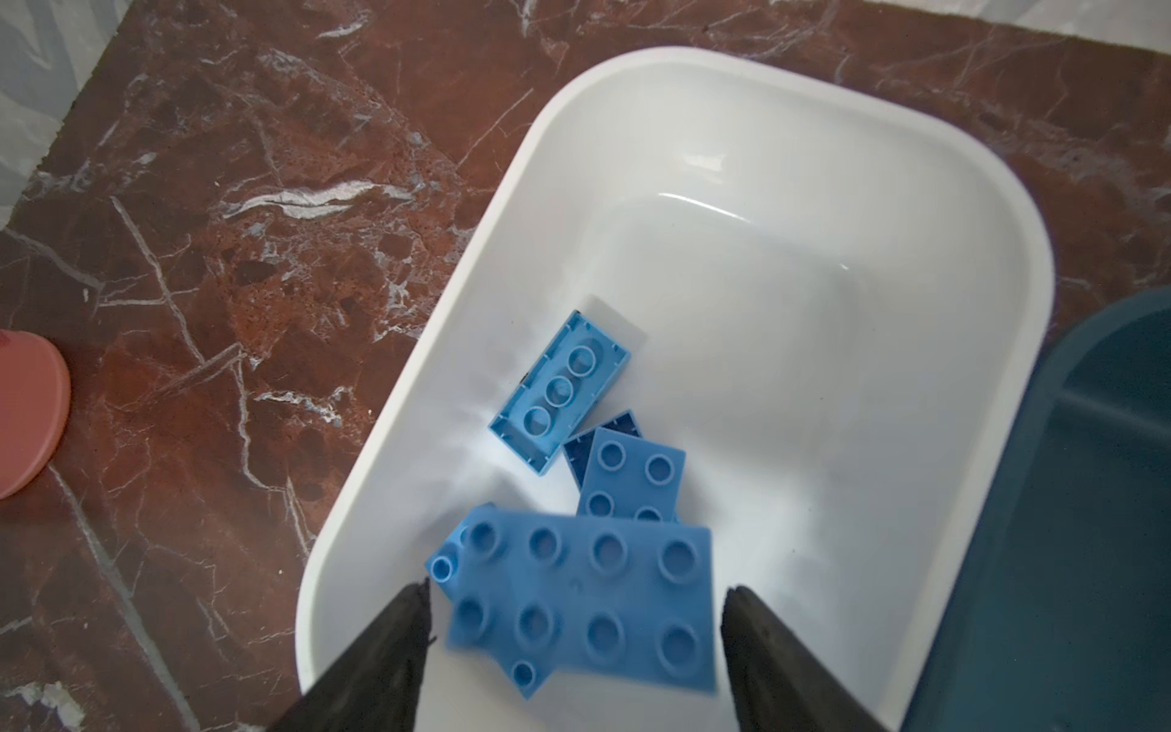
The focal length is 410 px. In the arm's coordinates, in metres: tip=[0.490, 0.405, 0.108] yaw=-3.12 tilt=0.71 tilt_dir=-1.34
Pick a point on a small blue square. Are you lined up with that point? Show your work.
Small blue square: pixel (634, 482)
Spot straight below the gripper: (609, 542)
Gap right in the image ~ 0.013 m
Gap up in the image ~ 0.025 m
Image right, in the arm's axes = (cos(yaw), sin(yaw)) = (cos(-3.12), sin(-3.12)) = (-1.000, -0.022)
Image up, in the arm's axes = (-sin(yaw), cos(yaw)) = (0.022, -1.000)
Move = gap right * image right + gap up * image up = 0.013 * (-1.000, -0.022) + 0.025 * (0.022, -1.000) = (-0.012, -0.025) m
Target = tip + move = (0.490, 0.405) + (-0.012, -0.025) = (0.478, 0.380) m
Distance to move = sqrt((-0.012)**2 + (-0.025)**2) = 0.028 m
Lined up (within 0.02 m)? 0.028 >= 0.02, so no
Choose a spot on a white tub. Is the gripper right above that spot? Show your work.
White tub: pixel (698, 70)
Spot straight below the gripper: (609, 542)
Gap right in the image ~ 0.039 m
Gap up in the image ~ 0.154 m
Image right, in the arm's axes = (cos(yaw), sin(yaw)) = (cos(-3.12), sin(-3.12)) = (-1.000, -0.022)
Image up, in the arm's axes = (-sin(yaw), cos(yaw)) = (0.022, -1.000)
Move = gap right * image right + gap up * image up = 0.039 * (-1.000, -0.022) + 0.154 * (0.022, -1.000) = (-0.036, -0.155) m
Target = tip + move = (0.490, 0.405) + (-0.036, -0.155) = (0.454, 0.250) m
Distance to move = sqrt((-0.036)**2 + (-0.155)**2) = 0.159 m
Lined up (within 0.02 m)? 0.159 >= 0.02, so no
